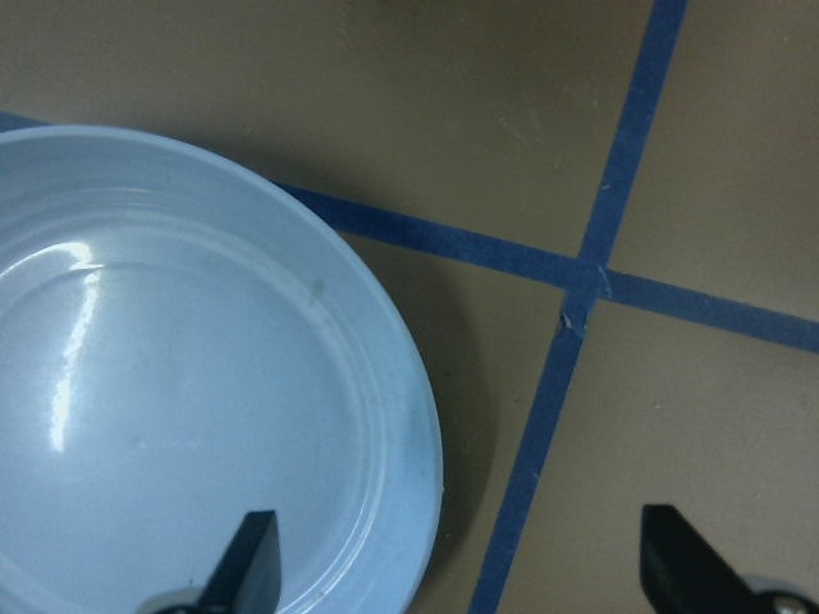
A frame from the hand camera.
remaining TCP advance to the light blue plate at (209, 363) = 36 millimeters
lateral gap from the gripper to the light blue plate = left 77 millimeters
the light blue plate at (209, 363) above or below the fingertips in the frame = above
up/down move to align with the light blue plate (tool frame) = up 36 millimeters
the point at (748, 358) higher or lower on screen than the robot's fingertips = higher
